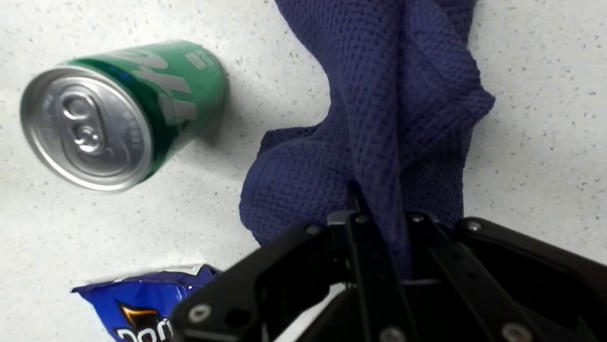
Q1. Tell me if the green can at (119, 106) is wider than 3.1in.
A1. No

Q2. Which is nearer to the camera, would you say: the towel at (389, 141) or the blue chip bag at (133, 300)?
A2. The towel

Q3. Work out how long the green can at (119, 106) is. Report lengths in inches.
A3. About 4.2in

